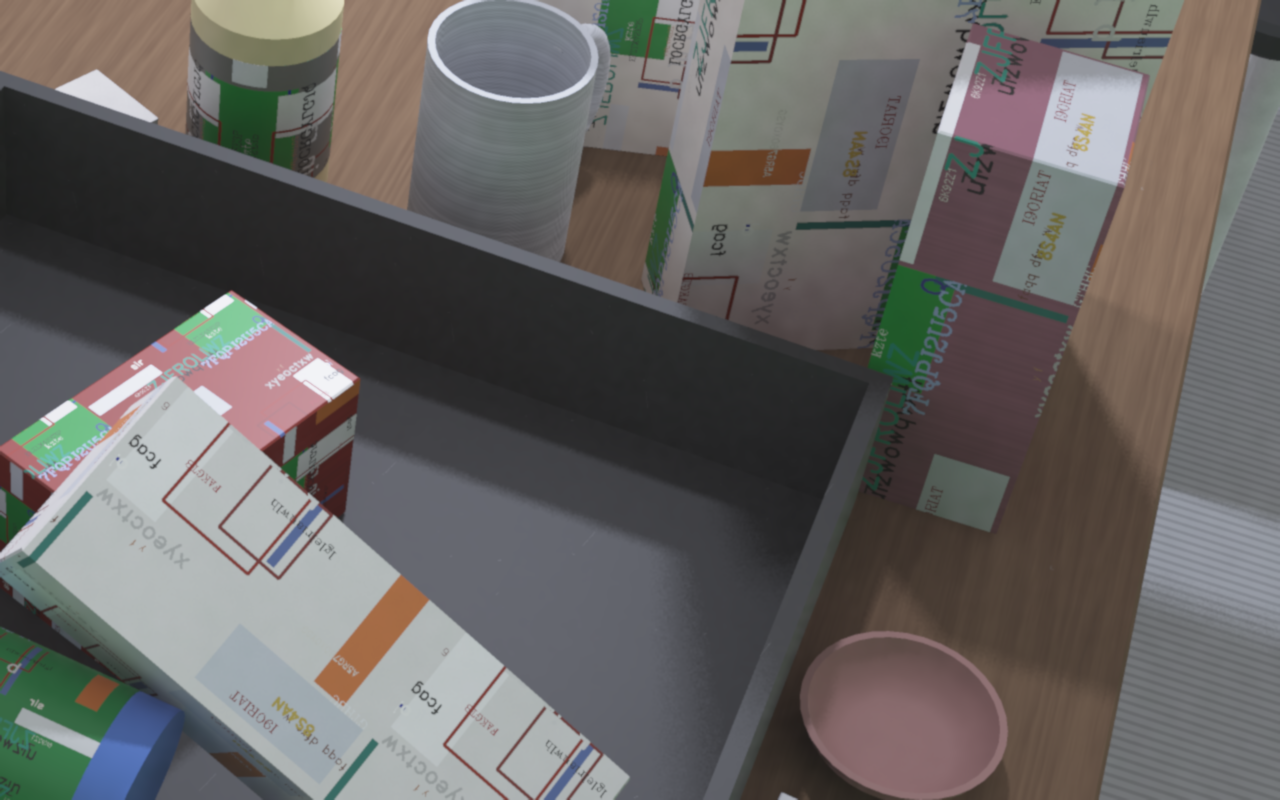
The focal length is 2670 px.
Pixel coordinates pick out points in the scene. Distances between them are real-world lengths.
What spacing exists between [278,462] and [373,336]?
152 millimetres

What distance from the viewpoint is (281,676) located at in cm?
85.5

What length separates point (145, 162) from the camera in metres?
1.125

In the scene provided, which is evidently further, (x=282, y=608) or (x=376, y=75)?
(x=376, y=75)

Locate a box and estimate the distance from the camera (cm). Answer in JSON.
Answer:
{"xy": [996, 269], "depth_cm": 103.7}

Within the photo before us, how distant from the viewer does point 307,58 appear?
45.10 inches

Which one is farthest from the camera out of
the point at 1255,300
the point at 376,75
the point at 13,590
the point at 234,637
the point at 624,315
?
the point at 1255,300

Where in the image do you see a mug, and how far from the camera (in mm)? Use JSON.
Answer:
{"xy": [502, 140], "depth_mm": 1129}

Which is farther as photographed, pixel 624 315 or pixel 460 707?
pixel 624 315

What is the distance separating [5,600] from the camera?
3.353ft

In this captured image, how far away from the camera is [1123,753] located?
2001 mm

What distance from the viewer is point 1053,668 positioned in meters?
1.084

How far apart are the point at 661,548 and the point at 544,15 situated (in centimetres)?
24.5

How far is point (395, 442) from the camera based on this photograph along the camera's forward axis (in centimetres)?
111.2

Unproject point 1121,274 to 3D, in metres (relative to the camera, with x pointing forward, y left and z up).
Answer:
(1.266, -0.228, 0.059)

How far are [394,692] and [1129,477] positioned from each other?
42.5cm

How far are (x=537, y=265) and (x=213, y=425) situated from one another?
0.263m

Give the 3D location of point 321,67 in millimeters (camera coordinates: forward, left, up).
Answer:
(1157, 138, 144)

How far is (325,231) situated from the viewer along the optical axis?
111.8cm
